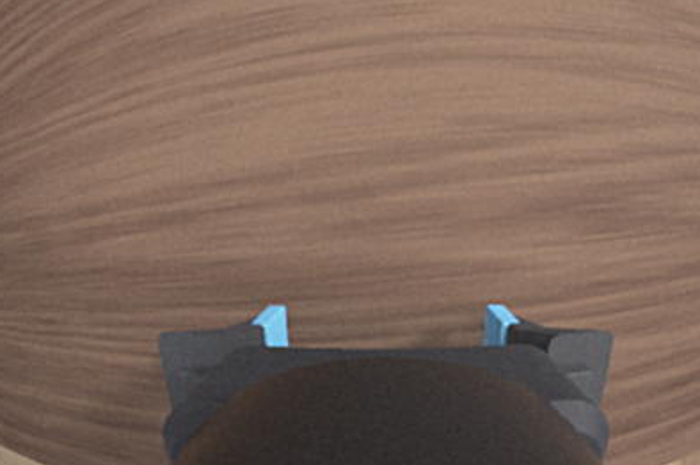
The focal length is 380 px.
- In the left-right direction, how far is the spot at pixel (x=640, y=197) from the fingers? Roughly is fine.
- 118 millimetres right.
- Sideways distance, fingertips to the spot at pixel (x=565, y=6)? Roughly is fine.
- 85 millimetres right.
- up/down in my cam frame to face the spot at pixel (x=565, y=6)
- Up.
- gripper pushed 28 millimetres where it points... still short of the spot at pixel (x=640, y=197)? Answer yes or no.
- No.
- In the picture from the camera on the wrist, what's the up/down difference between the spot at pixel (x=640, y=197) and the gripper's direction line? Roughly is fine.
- 54 millimetres up.
